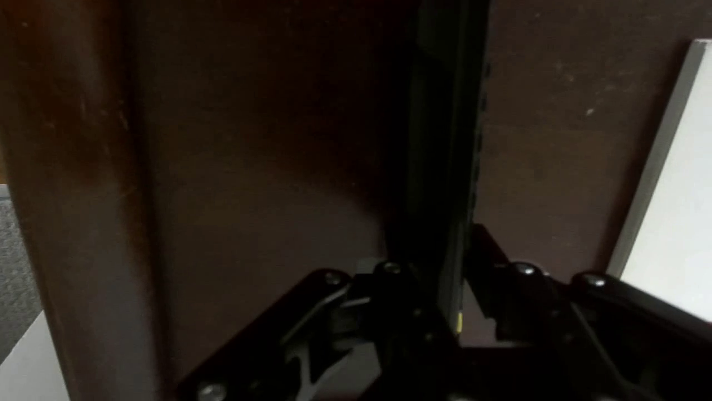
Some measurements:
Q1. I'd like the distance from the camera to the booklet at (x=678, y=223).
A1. Somewhere near 21 cm.

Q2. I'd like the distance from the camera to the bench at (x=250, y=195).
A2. Somewhere near 18 cm.

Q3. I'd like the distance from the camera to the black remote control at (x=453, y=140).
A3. Somewhere near 13 cm.

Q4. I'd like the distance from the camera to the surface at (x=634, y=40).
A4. Somewhere near 17 cm.

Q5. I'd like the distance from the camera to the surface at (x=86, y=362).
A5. Somewhere near 17 cm.

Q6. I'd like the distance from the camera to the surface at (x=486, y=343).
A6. Somewhere near 24 cm.

